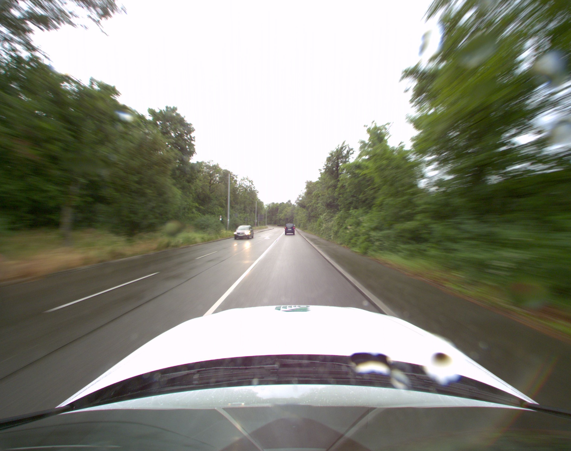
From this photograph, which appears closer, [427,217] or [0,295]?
[0,295]

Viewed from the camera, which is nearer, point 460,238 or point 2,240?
point 2,240

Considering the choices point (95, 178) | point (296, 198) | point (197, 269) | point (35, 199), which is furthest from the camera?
point (296, 198)

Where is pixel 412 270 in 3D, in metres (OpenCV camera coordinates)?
(3.57, 1.33, 6.19)

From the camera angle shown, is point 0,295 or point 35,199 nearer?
point 0,295

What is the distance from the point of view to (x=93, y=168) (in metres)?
9.65

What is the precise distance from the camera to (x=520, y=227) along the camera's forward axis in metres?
4.32

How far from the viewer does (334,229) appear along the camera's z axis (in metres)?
17.4

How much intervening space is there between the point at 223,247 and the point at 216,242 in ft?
14.0

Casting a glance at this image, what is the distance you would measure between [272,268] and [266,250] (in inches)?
213

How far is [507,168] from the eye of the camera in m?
6.97

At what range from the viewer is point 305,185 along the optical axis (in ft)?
151

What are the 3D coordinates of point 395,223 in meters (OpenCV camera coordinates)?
(4.23, -0.03, 8.53)

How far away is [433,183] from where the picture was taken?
26.2ft

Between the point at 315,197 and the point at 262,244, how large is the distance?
23.3 metres

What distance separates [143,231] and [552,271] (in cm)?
1534

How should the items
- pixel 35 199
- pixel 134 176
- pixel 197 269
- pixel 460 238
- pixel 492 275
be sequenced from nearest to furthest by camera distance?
pixel 492 275 → pixel 460 238 → pixel 197 269 → pixel 134 176 → pixel 35 199

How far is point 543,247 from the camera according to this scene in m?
3.29

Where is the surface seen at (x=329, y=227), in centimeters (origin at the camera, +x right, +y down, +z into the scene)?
(360, 32, 1930)

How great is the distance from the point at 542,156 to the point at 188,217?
39788mm

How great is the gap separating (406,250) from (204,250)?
36.1 feet

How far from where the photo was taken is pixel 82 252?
310 inches

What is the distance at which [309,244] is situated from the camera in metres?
16.2
